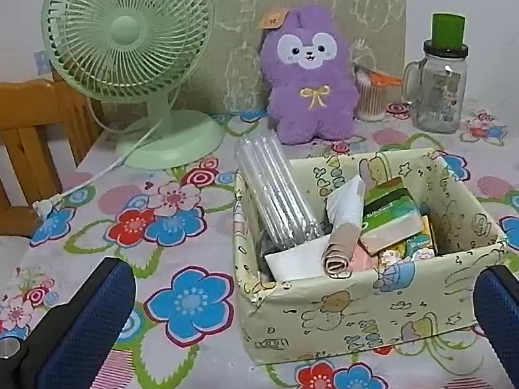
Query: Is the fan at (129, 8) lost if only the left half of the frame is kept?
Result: No
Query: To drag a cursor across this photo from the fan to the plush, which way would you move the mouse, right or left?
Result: Right
